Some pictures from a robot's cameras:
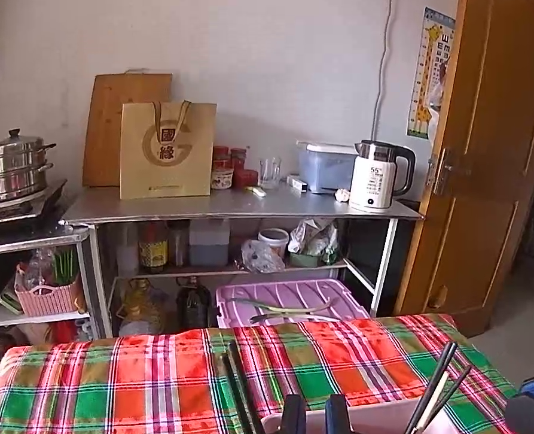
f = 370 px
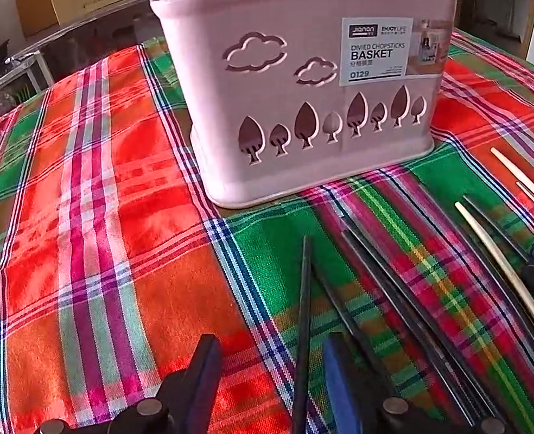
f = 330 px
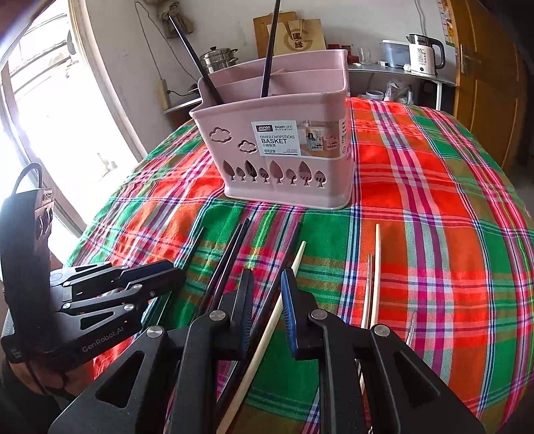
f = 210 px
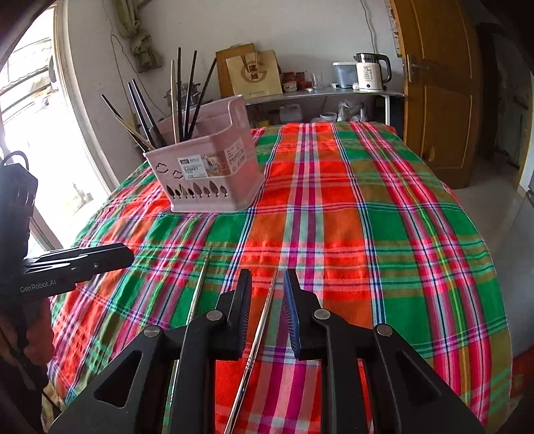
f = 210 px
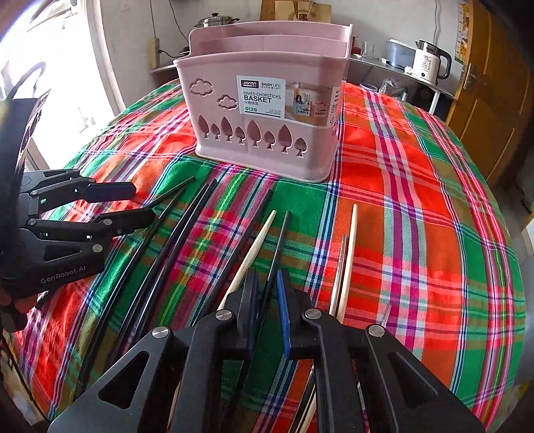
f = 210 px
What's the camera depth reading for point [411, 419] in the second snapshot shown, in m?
0.06 metres
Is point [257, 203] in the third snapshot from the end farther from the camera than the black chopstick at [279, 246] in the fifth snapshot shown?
yes
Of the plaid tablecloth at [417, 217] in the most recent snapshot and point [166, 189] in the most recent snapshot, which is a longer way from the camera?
point [166, 189] in the most recent snapshot
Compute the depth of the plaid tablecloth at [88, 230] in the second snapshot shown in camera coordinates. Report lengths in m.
0.17 metres
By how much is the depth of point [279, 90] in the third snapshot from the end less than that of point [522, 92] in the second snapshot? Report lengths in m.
0.08 metres
